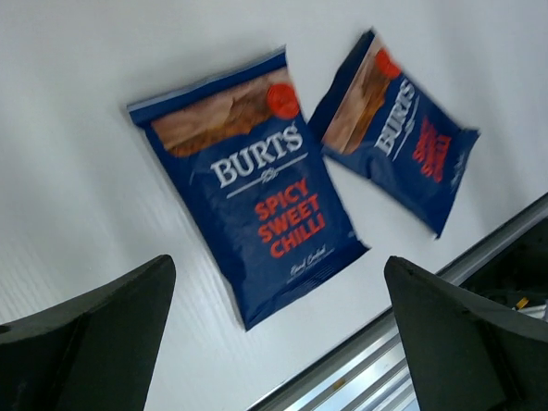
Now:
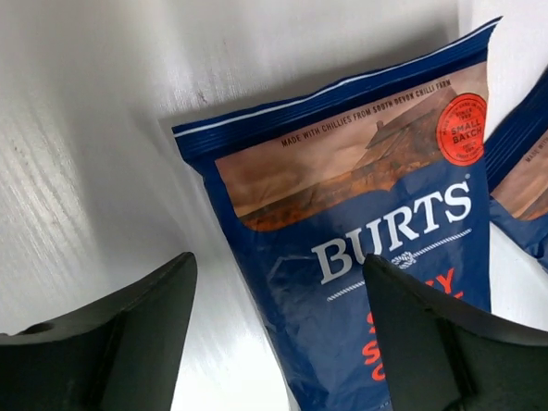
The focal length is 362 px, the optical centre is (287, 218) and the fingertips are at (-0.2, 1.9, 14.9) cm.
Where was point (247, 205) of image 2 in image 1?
[170, 144]
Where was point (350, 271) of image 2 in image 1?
[236, 180]
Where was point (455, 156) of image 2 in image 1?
[282, 114]
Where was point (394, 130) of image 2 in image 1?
[242, 102]
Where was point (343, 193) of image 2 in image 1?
[222, 135]
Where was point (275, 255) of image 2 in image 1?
[190, 170]
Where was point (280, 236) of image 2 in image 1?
[191, 159]
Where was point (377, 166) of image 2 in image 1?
[238, 121]
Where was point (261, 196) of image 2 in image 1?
[176, 138]
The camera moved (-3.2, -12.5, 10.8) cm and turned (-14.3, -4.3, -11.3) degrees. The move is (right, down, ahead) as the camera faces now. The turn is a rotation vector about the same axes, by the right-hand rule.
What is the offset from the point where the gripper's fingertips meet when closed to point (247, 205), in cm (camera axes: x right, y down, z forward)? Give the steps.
In image 1: (170, 144)
Lens distortion: small
Without the rotation = (170, 144) rotated by (14.3, 4.3, 11.3) degrees = (217, 24)
Shift in y = 24 − 205 = -181 px
Pixels from centre = 24 − 218 = -194 px
Depth = (focal length × move down − pixels from centre × move ahead) / shift = (362 × (-12.5) − (-194) × 10.8) / (-181) = (-4525 − (-2095.2)) / (-181) = -2429.8 / (-181) = 13.4 cm
Right of the camera = (x − centre x) × depth / focal length = (247 − 287) × 13.4 / 362 = -1.5 cm
Down from the camera = (y − centre y) × depth / focal length = (205 − 218) × 13.4 / 362 = -0.5 cm
Offset = (right, down, depth) − fingertips = (-1.5, -0.5, 13.4) − (-0.2, 1.9, 14.9) = (-1.3, -2.4, -1.5) cm
Between the fingers? no
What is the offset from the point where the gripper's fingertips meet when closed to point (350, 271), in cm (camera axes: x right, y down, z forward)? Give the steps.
In image 1: (236, 180)
Lens distortion: small
Without the rotation = (236, 180) rotated by (14.3, 4.3, 11.3) degrees = (279, 78)
Shift in y = 78 − 271 = -193 px
Pixels from centre = 78 − 218 = -140 px
Depth = (focal length × move down − pixels from centre × move ahead) / shift = (362 × (-12.5) − (-140) × 10.8) / (-193) = (-4525 − (-1512)) / (-193) = -3013 / (-193) = 15.6 cm
Right of the camera = (x − centre x) × depth / focal length = (350 − 287) × 15.6 / 362 = 2.7 cm
Down from the camera = (y − centre y) × depth / focal length = (271 − 218) × 15.6 / 362 = 2.3 cm
Offset = (right, down, depth) − fingertips = (2.7, 2.3, 15.6) − (-0.2, 1.9, 14.9) = (2.9, 0.4, 0.7) cm
Between the fingers? maybe
